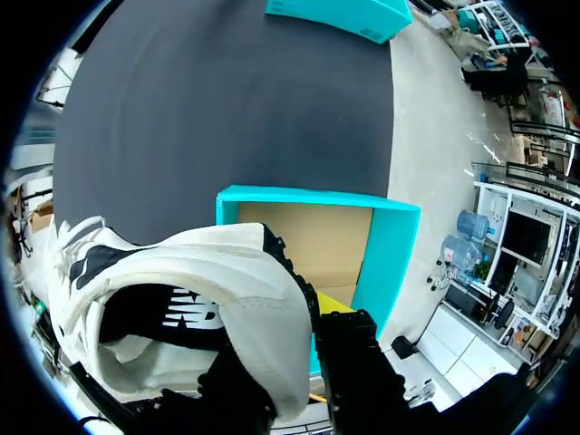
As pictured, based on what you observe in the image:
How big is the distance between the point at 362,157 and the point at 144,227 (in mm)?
476

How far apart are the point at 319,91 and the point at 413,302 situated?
225.1cm

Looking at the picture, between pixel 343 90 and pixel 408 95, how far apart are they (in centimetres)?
136.8

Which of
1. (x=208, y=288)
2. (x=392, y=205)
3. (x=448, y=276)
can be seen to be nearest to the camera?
(x=208, y=288)

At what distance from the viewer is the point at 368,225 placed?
15.85 inches

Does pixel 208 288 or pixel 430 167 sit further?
pixel 430 167

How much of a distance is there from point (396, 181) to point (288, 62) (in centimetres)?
126.0

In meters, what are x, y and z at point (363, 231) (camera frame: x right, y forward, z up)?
(0.134, 0.404, -0.018)

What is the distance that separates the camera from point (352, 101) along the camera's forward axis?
329 mm

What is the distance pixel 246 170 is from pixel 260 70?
0.206m

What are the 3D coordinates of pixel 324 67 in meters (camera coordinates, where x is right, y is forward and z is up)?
(0.046, 0.295, 0.322)

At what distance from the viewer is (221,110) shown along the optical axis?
27.8 centimetres

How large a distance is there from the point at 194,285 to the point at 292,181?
0.297m

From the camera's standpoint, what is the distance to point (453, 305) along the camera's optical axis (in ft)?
5.927

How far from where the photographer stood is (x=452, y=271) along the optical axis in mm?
1638

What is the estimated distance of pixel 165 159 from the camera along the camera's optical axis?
27.3cm

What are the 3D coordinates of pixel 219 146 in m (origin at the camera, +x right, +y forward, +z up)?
(-0.147, 0.296, 0.137)

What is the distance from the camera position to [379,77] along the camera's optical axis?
32.4 cm

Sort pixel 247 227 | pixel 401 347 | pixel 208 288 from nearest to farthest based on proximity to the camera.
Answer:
pixel 208 288 → pixel 247 227 → pixel 401 347

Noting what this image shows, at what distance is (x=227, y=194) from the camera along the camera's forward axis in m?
0.194

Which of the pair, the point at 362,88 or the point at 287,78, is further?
the point at 362,88

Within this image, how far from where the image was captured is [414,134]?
123.5 centimetres

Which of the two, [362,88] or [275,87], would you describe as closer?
[275,87]
